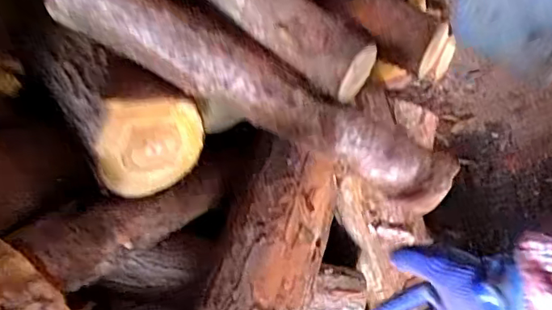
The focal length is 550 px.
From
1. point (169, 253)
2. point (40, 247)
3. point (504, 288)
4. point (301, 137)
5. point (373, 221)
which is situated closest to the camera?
point (504, 288)

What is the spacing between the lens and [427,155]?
2.228ft

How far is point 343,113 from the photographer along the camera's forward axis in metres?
0.64

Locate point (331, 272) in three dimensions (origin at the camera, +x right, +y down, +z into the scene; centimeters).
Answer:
(7.8, 16.5, 76.6)

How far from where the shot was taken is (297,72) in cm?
63.4

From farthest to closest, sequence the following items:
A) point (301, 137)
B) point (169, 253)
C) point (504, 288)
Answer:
point (169, 253)
point (301, 137)
point (504, 288)

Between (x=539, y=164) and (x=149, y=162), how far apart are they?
3.162 feet

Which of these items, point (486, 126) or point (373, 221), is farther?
point (486, 126)

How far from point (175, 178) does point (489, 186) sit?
2.678 ft

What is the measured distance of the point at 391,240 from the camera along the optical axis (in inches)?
32.09

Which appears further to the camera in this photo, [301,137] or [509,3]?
[301,137]

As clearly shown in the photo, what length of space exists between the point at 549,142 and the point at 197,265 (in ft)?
3.11

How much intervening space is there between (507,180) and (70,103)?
97.2 centimetres

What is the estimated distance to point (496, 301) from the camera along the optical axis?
1.403 ft

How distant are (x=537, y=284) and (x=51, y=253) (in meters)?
0.47

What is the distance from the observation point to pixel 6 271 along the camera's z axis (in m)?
0.47

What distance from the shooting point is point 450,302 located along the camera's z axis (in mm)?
474

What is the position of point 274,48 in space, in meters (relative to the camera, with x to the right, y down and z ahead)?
(-0.001, -0.126, 0.664)

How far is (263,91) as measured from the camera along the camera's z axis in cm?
62.0

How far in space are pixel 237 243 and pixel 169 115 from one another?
0.530 feet

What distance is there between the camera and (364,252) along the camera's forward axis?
0.83 metres

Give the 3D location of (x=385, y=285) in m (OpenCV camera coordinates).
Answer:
(0.165, 0.198, 0.819)

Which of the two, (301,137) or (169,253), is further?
(169,253)
